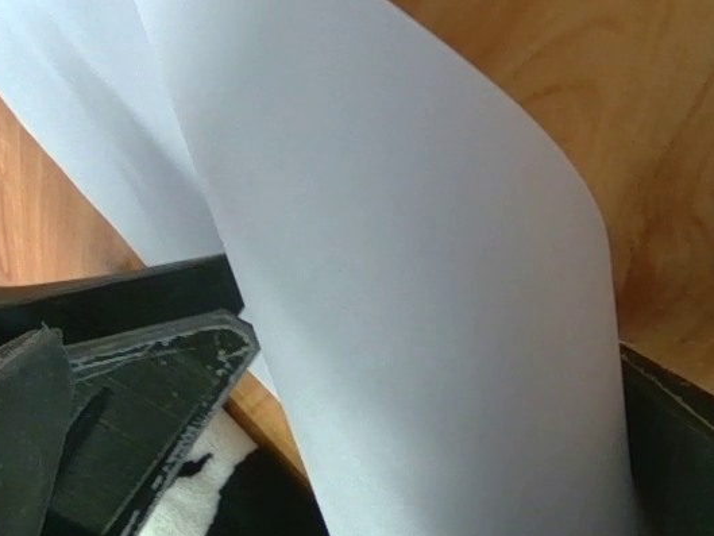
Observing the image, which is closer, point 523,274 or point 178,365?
point 523,274

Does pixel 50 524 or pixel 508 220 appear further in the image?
pixel 50 524

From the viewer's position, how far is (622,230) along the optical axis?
0.139 m

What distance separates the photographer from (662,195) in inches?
5.14

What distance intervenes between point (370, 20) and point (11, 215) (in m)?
0.337

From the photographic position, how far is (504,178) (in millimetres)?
106

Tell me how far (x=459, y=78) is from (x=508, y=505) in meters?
0.055

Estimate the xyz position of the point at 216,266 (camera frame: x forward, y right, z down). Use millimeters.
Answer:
(233, -38, 0)

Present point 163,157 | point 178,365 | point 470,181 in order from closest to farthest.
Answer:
point 470,181
point 178,365
point 163,157

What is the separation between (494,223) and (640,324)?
52mm

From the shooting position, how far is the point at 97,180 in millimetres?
296

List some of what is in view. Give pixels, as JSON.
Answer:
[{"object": "sheet", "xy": [377, 269]}]

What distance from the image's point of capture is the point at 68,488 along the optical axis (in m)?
0.200

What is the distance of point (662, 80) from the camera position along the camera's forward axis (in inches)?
4.74

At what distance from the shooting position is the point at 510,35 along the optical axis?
136mm

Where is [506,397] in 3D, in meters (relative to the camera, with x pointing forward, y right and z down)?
(0.112, 0.019, 0.016)

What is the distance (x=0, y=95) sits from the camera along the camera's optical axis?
1.075 ft
